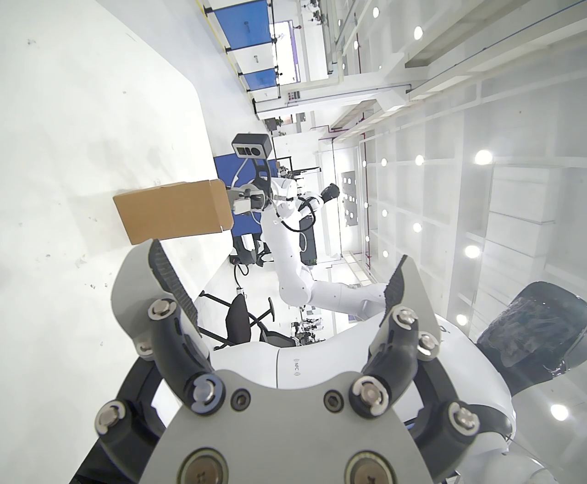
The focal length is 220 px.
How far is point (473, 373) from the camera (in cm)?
34.9
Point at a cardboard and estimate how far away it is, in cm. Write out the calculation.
Pixel: (184, 209)
Edge pixels: (121, 218), (229, 203)
Span in the image = √((229 − 121)² + (218 − 203)²) = 109 px
Actual span ≈ 17.2 cm
Distance from the camera = focal length × actual span ÷ span in the image = 220 × 17.2 ÷ 109 = 34.7 cm
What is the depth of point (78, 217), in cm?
26.7
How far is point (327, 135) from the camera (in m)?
6.698
